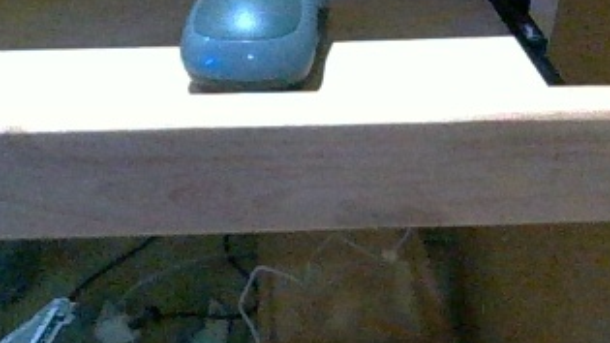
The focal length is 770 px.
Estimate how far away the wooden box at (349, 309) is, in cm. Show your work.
True span ≈ 25.2 cm
Endpoints: (254, 315), (451, 303)
Span in pixels = sqrt((451 - 254)^2 + (315 - 303)^2) = 197 px
Depth = focal length * true span / span in pixels = 770 * 25.2 / 197 = 98.5 cm
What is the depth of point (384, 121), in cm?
24.9
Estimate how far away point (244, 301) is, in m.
1.06
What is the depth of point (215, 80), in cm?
29.2
